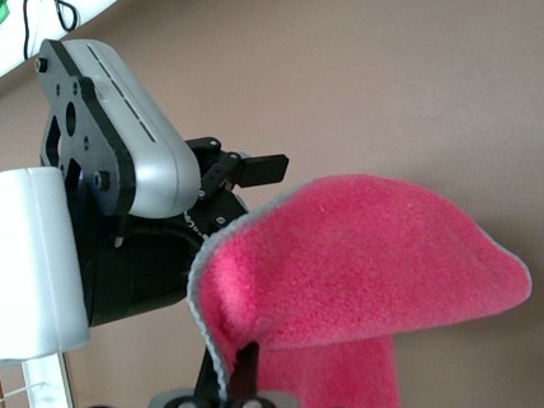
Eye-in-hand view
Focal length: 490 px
Q: distance camera the surface at x=356, y=120
Reply in plain English.
A: The camera is 0.532 meters from the surface at x=356, y=120.
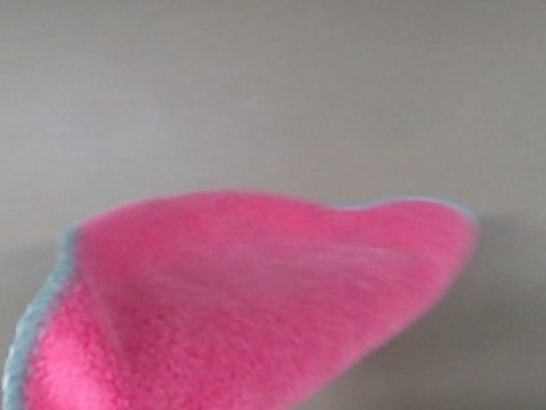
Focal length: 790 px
Q: distance camera the surface at x=74, y=321
Reply in plain English.
A: The camera is 0.155 meters from the surface at x=74, y=321.
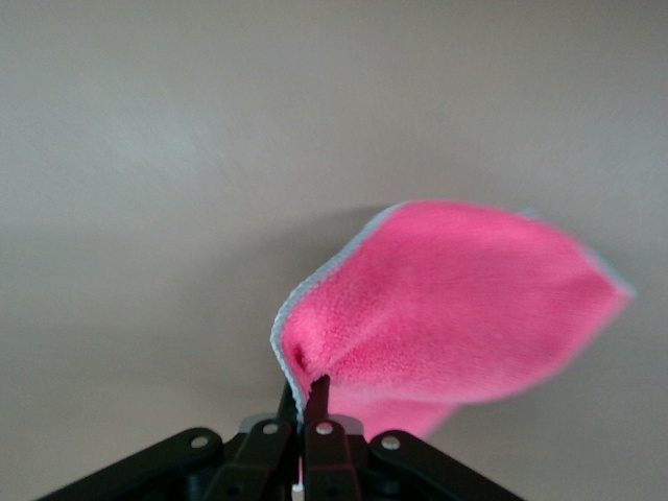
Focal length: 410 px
Q: distance camera the surface at x=415, y=130
Reply in plain English.
A: The camera is 0.260 meters from the surface at x=415, y=130.
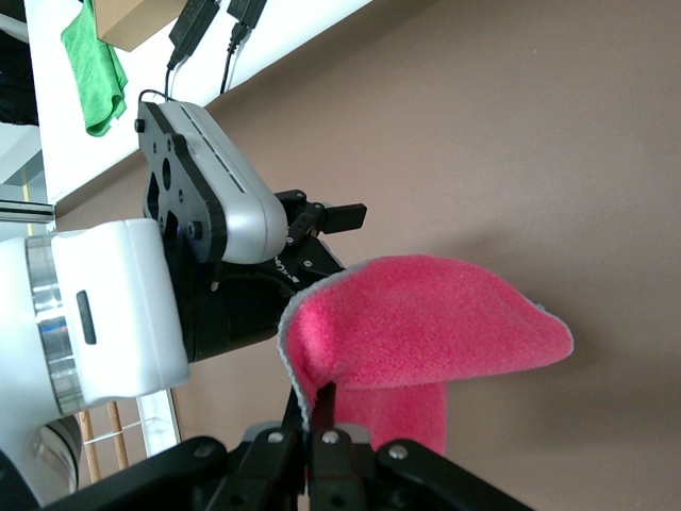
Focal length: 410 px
Q: distance camera the surface at x=384, y=485
Reply in plain English.
A: The camera is 0.106 meters from the surface at x=384, y=485.
